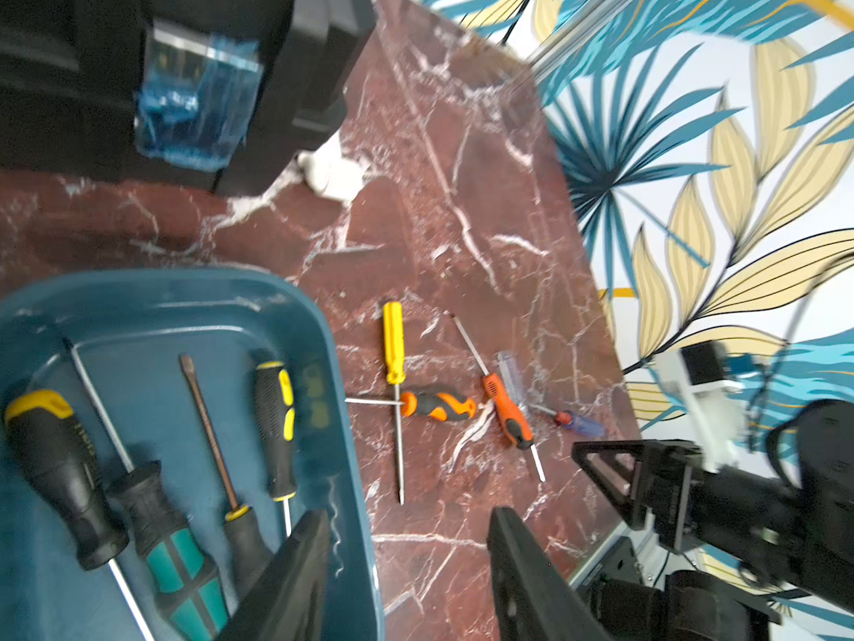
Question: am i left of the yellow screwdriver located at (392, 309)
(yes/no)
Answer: no

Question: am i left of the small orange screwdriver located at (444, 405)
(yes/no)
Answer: yes

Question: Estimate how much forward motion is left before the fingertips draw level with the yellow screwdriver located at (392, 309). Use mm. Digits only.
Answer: 242

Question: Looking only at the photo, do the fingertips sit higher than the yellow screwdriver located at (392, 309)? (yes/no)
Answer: no

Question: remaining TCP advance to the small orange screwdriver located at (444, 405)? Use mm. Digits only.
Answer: 207

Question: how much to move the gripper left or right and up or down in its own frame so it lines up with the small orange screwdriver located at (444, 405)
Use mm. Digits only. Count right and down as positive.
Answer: (33, 140)

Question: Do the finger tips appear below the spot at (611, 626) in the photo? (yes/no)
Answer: no

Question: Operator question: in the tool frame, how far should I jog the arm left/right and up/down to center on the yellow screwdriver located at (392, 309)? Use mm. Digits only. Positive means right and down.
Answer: (-14, 66)

